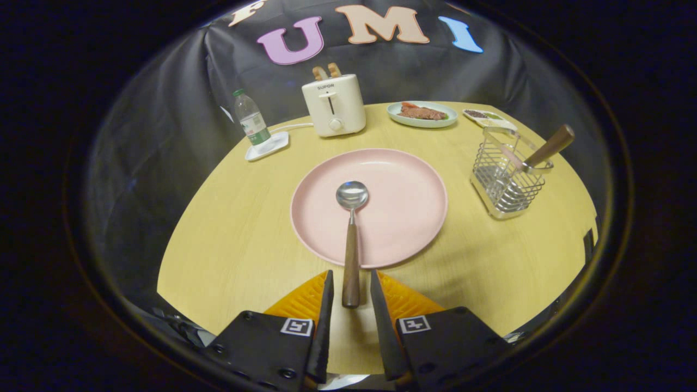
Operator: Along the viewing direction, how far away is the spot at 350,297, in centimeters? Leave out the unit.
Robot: 12.2
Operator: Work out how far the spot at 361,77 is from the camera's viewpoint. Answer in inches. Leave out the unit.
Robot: 21.7
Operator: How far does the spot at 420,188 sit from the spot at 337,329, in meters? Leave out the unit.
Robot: 0.227
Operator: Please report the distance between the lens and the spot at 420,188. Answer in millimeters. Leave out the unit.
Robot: 239
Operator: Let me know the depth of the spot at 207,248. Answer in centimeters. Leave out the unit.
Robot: 23.8
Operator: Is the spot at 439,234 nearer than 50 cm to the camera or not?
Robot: Yes.
